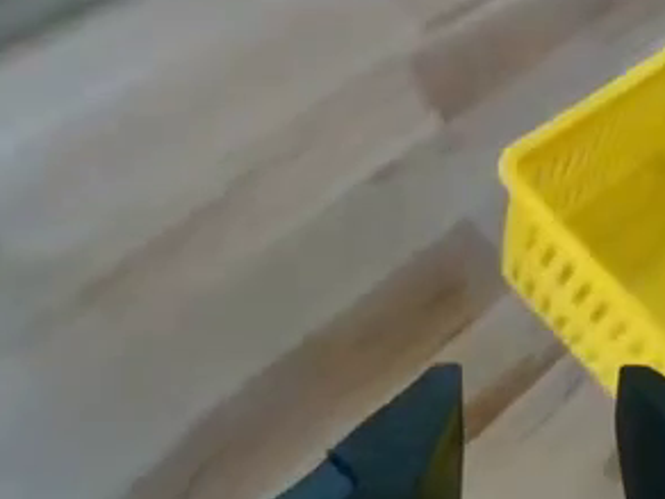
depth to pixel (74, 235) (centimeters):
33.3
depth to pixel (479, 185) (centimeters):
37.9
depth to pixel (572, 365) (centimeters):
36.8
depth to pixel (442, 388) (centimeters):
9.3
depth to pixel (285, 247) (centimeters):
35.0
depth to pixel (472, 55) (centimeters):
39.4
